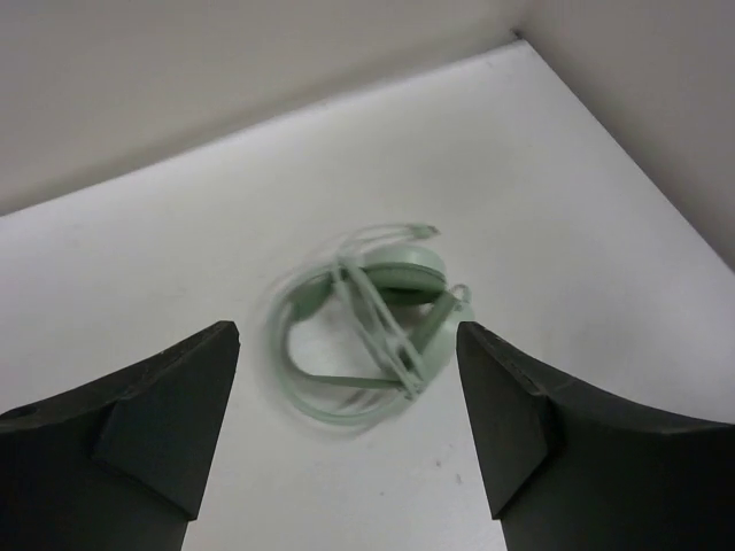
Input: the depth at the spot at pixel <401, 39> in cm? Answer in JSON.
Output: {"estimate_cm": 67}
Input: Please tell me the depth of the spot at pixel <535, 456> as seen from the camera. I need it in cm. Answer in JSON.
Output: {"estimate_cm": 8}
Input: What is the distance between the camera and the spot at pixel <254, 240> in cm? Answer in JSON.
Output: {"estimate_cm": 55}
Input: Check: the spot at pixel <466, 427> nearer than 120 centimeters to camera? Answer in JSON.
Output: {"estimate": true}
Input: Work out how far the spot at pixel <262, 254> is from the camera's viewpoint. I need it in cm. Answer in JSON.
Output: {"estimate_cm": 55}
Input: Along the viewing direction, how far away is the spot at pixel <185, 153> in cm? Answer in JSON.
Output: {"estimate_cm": 58}
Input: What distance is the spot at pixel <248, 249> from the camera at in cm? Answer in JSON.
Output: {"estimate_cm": 55}
